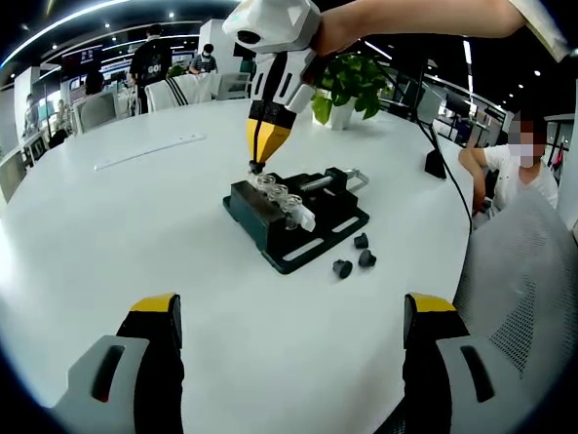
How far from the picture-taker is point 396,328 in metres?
0.15

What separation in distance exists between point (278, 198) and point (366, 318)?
142mm

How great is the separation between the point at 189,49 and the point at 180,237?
18.908 feet

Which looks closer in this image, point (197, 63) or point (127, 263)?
point (127, 263)

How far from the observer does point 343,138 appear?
0.58m

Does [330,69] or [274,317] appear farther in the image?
[330,69]

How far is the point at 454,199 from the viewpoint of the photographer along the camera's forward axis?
1.226ft

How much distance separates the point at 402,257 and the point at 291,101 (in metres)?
0.21

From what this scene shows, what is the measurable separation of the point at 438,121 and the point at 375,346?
16.739 ft

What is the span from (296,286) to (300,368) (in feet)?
0.25

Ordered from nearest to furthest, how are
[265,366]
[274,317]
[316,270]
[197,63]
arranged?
[265,366] < [274,317] < [316,270] < [197,63]

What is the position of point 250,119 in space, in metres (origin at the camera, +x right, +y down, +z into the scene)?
(-0.044, -0.109, 0.209)

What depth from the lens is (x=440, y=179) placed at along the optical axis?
45.1 cm

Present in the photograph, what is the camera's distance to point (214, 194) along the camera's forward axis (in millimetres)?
279

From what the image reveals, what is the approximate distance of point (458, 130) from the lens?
10.149ft

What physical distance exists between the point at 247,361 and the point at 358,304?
10.8cm

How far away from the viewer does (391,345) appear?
0.14 metres

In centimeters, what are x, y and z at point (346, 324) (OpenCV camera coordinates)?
(4.9, 9.2, 15.4)

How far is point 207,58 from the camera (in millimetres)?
2790

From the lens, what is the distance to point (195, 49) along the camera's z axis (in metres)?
3.46

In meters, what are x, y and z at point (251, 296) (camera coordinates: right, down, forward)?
(-0.032, 0.070, 0.168)

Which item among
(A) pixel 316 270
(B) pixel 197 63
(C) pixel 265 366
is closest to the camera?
(C) pixel 265 366

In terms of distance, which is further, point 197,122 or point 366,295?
point 197,122
